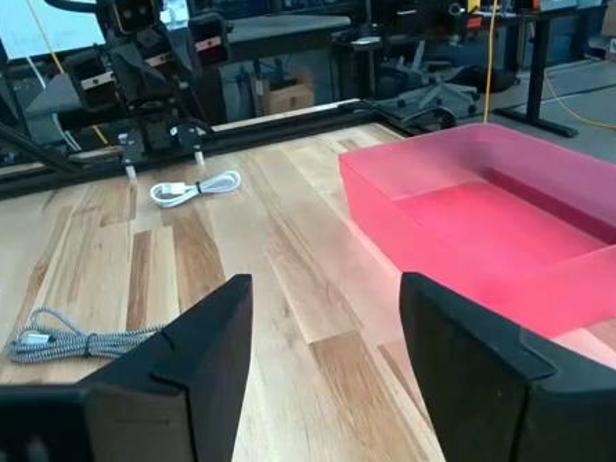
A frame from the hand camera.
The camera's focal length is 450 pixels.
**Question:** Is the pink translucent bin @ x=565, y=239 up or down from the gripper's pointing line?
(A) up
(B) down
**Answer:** (B) down

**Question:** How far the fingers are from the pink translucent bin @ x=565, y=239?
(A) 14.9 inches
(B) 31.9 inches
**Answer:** (A) 14.9 inches

